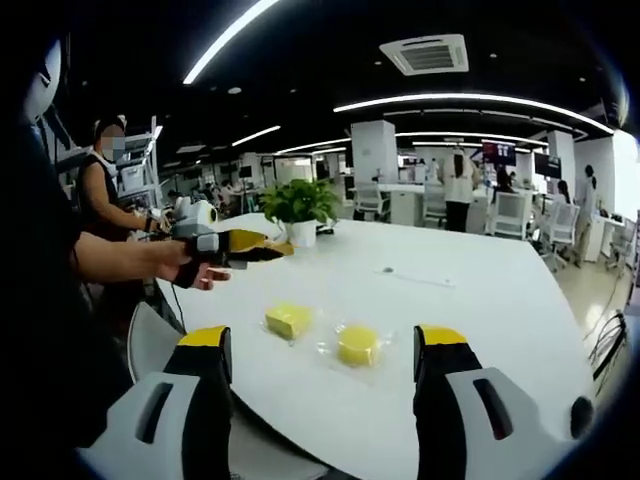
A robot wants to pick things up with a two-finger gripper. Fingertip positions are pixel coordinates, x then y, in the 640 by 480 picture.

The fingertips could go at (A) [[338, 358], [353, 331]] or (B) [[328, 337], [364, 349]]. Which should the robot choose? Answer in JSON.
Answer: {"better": "A", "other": "finger_hits_object"}

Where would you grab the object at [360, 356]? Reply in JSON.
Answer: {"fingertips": [[335, 347], [380, 347]]}

